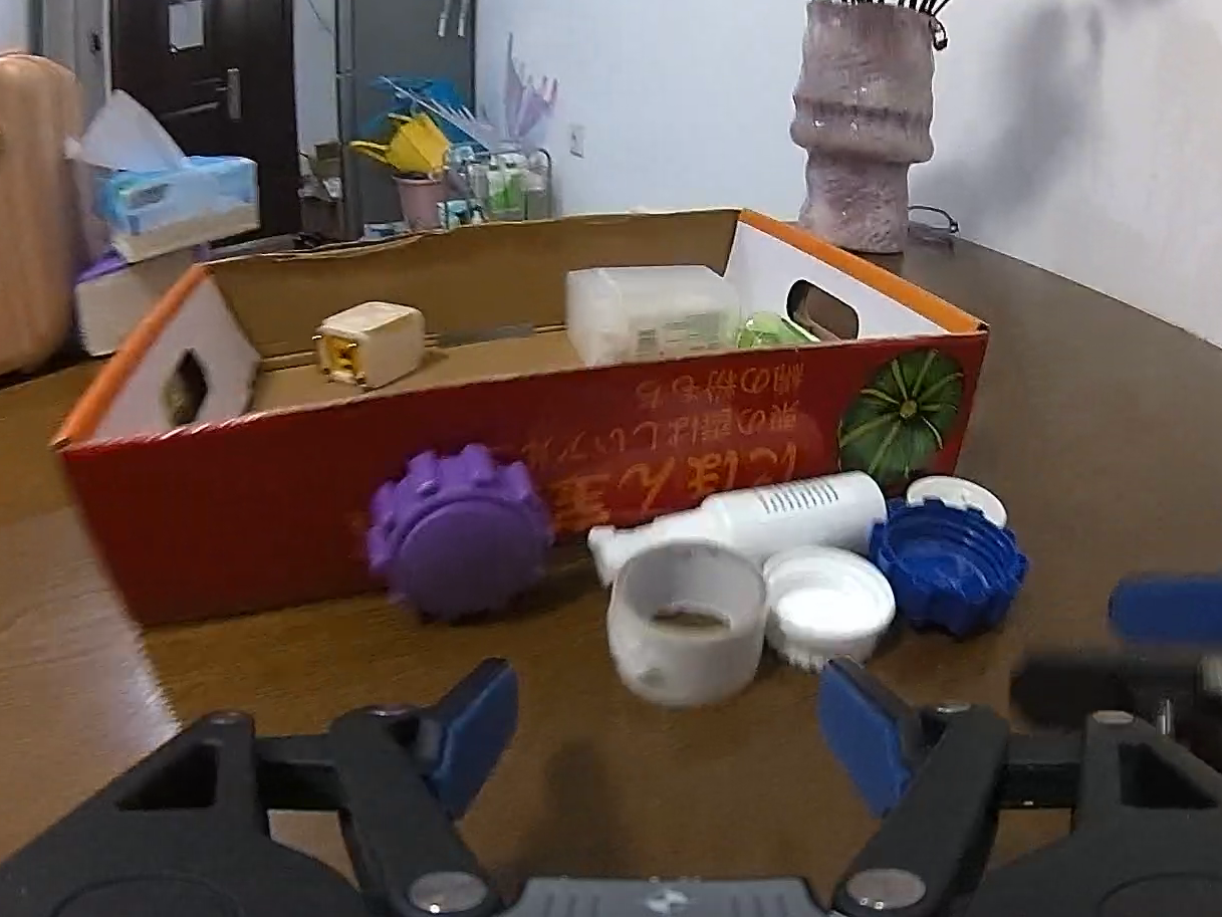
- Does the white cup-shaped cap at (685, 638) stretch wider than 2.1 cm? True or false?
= True.
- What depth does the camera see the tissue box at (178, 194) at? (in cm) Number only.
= 38.8
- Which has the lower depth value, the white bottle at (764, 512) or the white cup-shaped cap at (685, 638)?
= white cup-shaped cap
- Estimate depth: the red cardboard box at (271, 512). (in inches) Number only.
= 7.9
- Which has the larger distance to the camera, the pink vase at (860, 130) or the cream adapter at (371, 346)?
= pink vase
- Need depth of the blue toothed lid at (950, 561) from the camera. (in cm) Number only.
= 23.3
